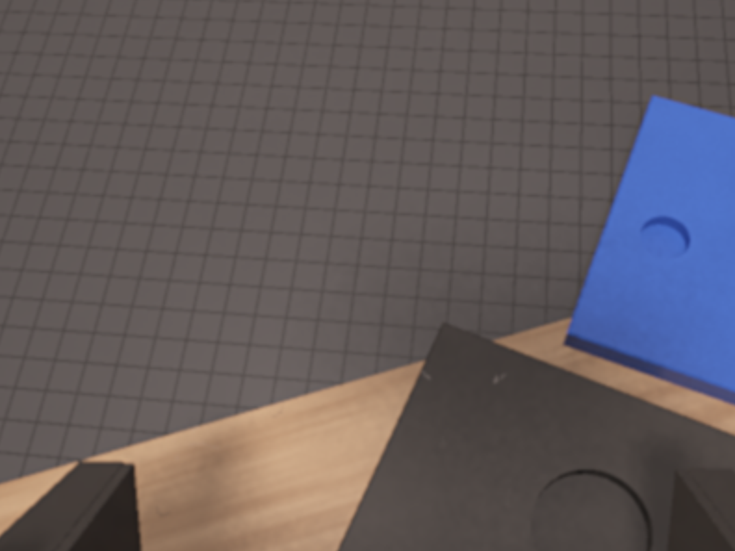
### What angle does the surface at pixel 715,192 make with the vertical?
90°

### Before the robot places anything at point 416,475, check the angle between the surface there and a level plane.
0°

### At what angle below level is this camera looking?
63°

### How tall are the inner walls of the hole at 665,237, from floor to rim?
4mm

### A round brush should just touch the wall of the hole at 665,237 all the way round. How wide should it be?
13mm

